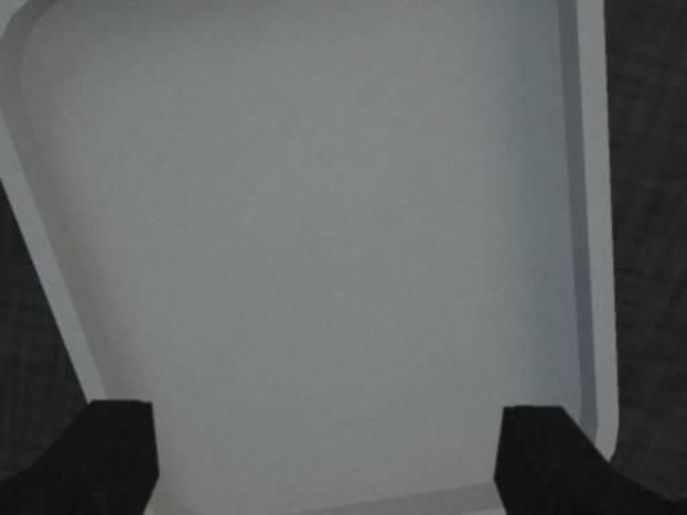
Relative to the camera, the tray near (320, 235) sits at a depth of 197 mm.
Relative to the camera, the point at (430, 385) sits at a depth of 217 mm.
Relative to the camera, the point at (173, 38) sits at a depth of 176 mm.
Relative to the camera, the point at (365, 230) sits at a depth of 197 mm.
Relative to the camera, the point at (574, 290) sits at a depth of 205 mm.
